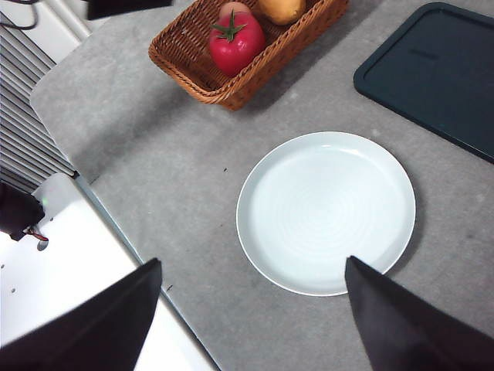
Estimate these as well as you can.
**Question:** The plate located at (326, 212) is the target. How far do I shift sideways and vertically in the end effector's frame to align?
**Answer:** 7.9 cm right and 9.3 cm down

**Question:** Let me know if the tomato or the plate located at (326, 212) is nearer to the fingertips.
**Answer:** the plate

